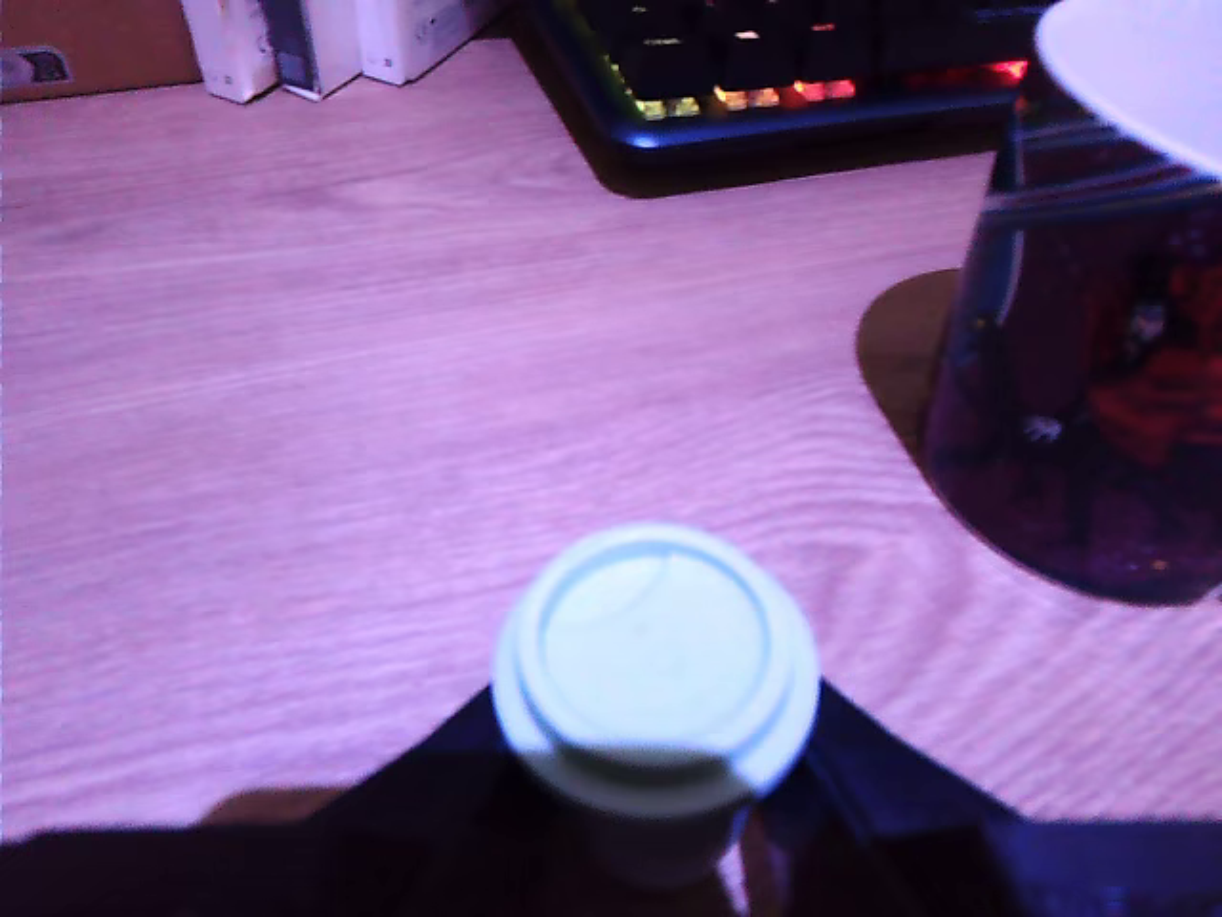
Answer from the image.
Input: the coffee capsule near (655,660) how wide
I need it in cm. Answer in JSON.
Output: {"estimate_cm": 3.3}
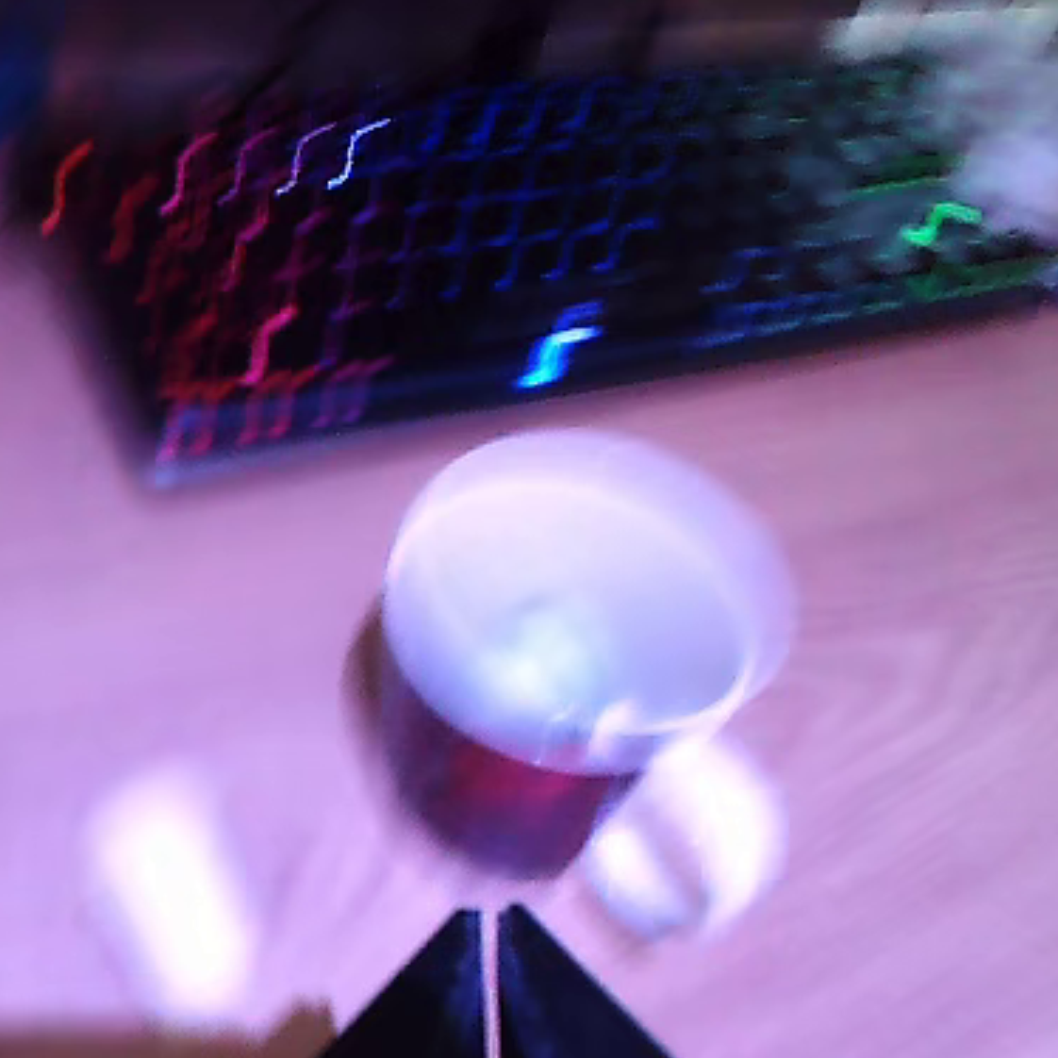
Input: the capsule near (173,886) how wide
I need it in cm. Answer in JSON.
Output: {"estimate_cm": 3.0}
